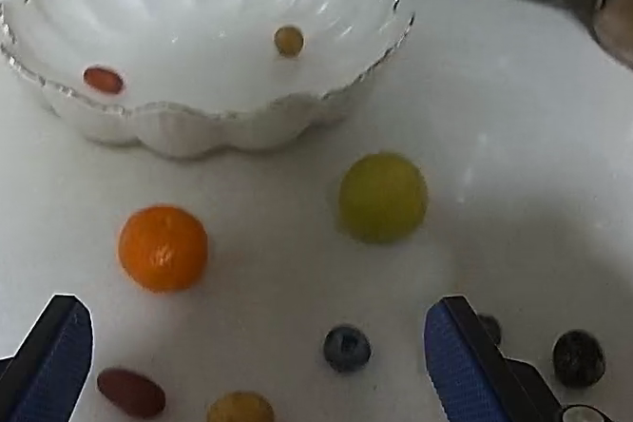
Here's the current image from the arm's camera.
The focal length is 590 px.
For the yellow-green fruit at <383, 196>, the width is forty-seven millimetres.
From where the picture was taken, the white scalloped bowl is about four hundred eighty-six millimetres away.
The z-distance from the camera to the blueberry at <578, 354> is two hundred thirty-six millimetres.
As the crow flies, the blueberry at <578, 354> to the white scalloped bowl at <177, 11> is three hundred ninety-seven millimetres.
